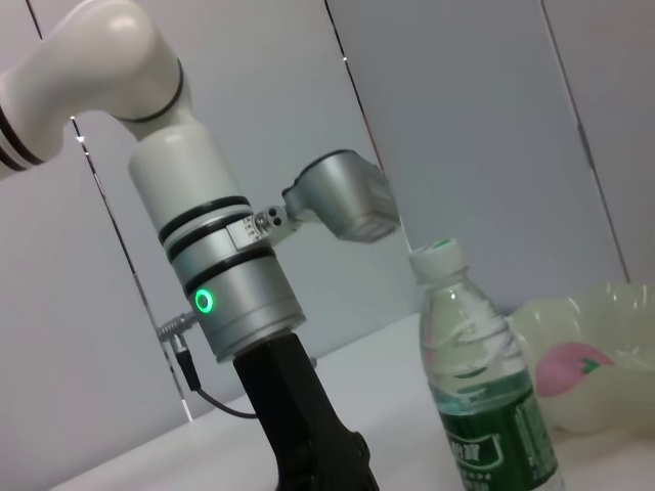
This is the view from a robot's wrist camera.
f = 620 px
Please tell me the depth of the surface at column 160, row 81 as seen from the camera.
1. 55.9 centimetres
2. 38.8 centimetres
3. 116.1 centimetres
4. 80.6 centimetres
2. 38.8 centimetres
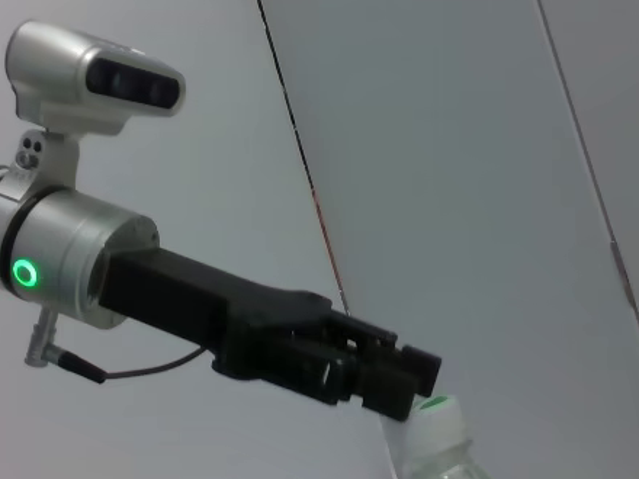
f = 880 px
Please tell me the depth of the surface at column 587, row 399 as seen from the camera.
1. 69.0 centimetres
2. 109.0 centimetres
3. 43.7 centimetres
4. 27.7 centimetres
1. 69.0 centimetres
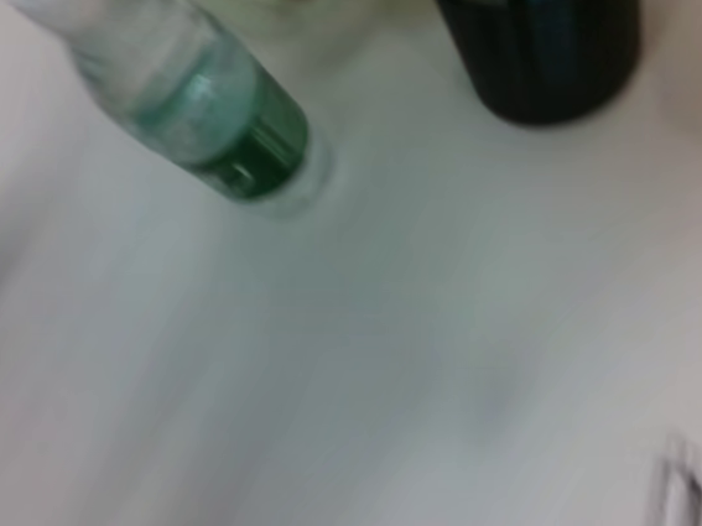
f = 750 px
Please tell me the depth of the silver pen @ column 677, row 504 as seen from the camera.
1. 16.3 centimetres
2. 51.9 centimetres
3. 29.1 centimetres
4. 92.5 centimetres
3. 29.1 centimetres
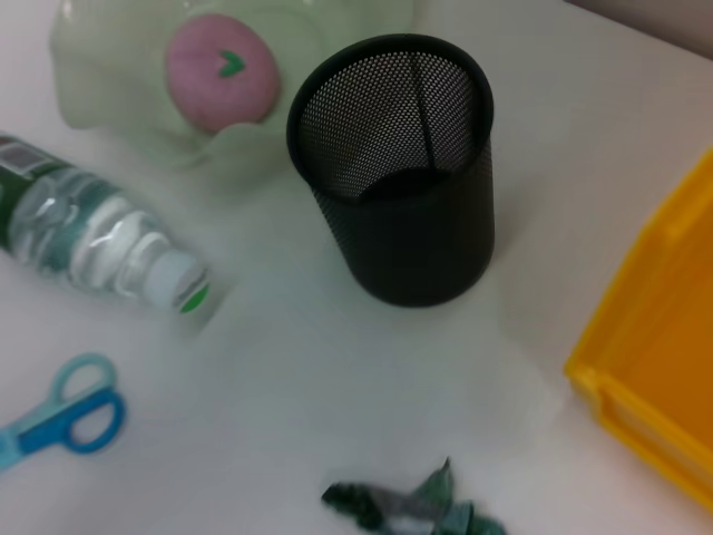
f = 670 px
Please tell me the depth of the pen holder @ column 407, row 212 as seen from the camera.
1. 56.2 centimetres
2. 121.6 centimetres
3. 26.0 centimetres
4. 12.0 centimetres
3. 26.0 centimetres
